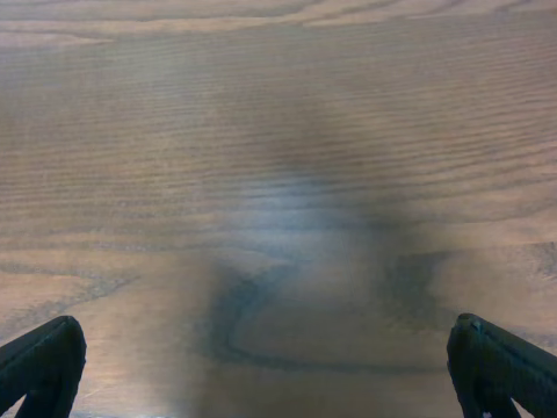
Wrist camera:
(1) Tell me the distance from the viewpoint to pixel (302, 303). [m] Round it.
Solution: 0.18 meters.
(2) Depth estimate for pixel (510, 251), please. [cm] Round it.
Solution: 19 centimeters.
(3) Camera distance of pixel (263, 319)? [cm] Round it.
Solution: 18 centimeters.
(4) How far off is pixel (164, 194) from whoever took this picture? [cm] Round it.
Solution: 21 centimeters.
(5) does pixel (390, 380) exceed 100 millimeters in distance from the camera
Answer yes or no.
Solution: Yes.
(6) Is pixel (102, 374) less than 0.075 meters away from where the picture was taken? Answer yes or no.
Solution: No.
